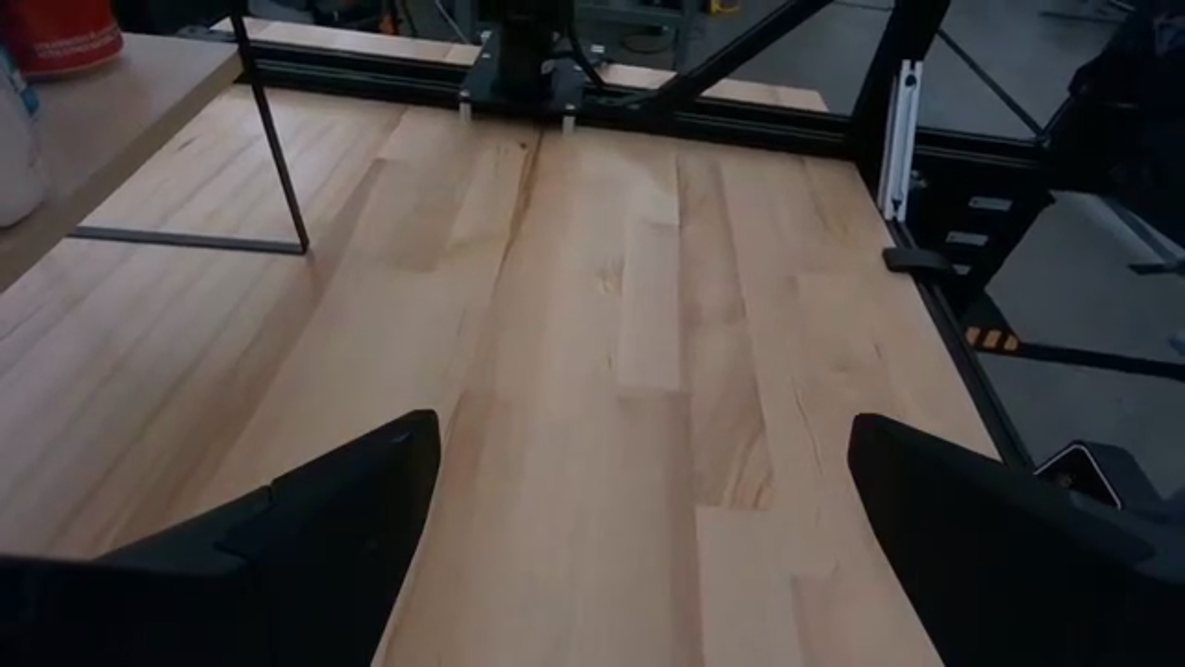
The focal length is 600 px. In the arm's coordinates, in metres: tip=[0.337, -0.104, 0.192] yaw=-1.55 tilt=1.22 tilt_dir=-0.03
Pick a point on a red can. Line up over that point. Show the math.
Red can: pixel (60, 34)
Spot straight below the gripper: below the image
Offset right in the image ≈ -0.255 m
Offset up in the image ≈ 0.225 m
Image right, in the arm's axes = (cos(yaw), sin(yaw)) = (cos(-1.55), sin(-1.55)) = (0.021, -1.000)
Image up, in the arm's axes = (-sin(yaw), cos(yaw)) = (1.000, 0.021)
Move = offset right * image right + offset up * image up = -0.255 * (0.021, -1.000) + 0.225 * (1.000, 0.021) = (0.220, 0.260) m
Goal = tip + move = (0.337, -0.104) + (0.220, 0.260) = (0.557, 0.156) m
Distance to move = sqrt(0.220^2 + 0.260^2) = 0.341 m
Lined up already (within 0.02 m)? 0.341 >= 0.02, so no
